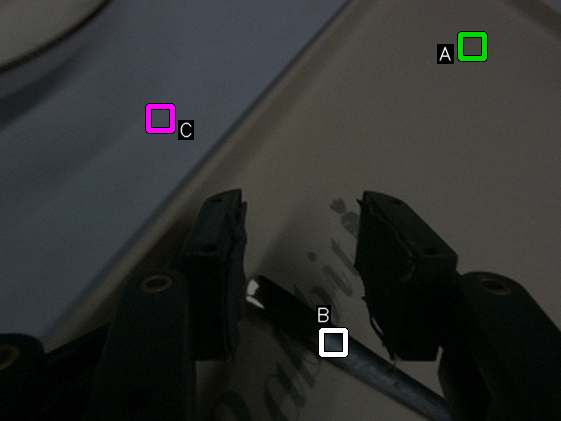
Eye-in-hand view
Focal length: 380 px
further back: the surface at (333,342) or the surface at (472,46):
the surface at (472,46)
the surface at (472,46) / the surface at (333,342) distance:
207 mm
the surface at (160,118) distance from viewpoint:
128 mm
